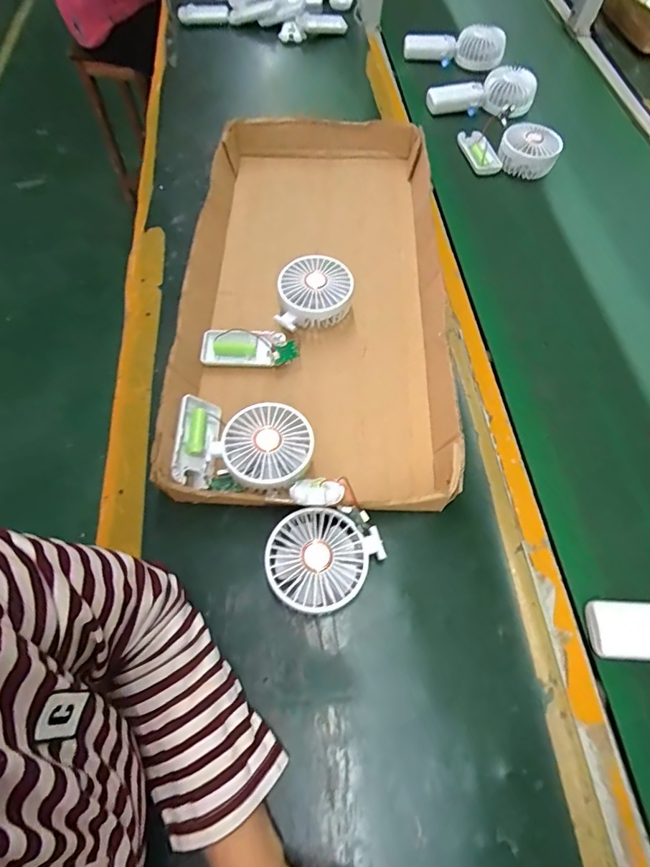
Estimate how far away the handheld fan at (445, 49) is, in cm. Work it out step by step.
Edges: (403, 48), (505, 48)
Real span ≈ 18.8 cm
Span in the image = 505 - 403 = 102 px
Focal length ≈ 440 px
Depth = focal length × real span / span in the image = 440 × 18.8 / 102 = 81.1 cm
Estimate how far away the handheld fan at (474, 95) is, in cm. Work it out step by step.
Edges: (427, 90), (535, 93)
Real span ≈ 18.3 cm
Span in the image = √((535 - 427)² + (93 - 90)²) = 108 px
Depth = focal length × real span / span in the image = 440 × 18.3 / 108 = 74.6 cm
